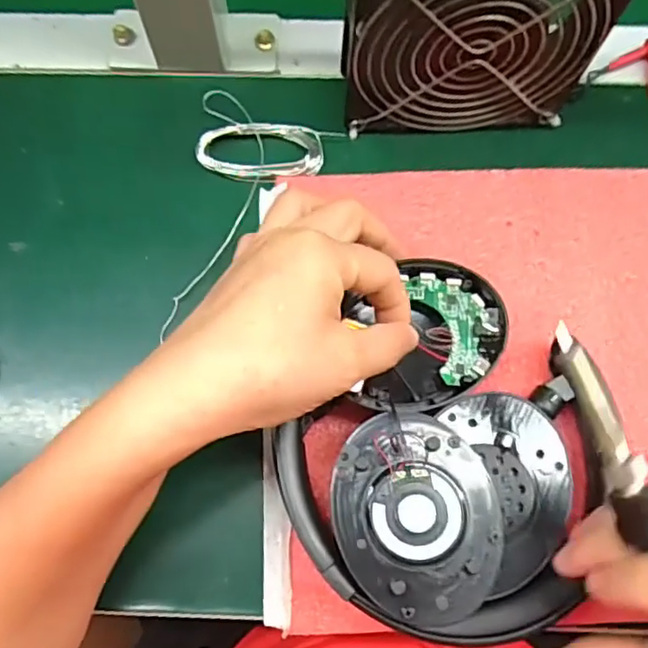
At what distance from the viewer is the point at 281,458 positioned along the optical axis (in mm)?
267

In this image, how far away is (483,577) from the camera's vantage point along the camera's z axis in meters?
0.25

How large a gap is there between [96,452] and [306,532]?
0.324 ft

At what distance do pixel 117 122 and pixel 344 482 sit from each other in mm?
239

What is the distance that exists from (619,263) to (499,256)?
0.06 m

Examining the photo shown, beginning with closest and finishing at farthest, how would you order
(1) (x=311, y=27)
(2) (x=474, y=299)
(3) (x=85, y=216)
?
(2) (x=474, y=299) < (3) (x=85, y=216) < (1) (x=311, y=27)

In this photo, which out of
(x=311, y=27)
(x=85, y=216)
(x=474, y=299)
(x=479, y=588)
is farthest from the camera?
(x=311, y=27)

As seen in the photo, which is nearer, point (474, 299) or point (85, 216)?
point (474, 299)

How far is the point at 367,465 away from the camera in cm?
26.0

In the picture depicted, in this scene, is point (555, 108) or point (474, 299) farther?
point (555, 108)

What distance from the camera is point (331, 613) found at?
272mm

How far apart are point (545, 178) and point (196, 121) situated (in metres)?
0.20

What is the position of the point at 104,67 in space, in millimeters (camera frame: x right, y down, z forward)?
(-130, -151, 359)

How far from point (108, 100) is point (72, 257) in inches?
3.73

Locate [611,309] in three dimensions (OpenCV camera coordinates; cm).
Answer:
(14.9, -0.7, 31.9)

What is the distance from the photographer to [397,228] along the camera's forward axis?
32.7cm

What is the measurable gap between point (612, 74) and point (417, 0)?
0.575ft

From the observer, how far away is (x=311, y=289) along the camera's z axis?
0.22m

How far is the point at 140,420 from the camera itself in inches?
8.29

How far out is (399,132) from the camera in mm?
357

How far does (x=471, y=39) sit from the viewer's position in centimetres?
28.9

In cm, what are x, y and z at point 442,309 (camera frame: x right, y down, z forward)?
(5.8, -0.7, 29.9)

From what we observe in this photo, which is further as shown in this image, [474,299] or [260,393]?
[474,299]
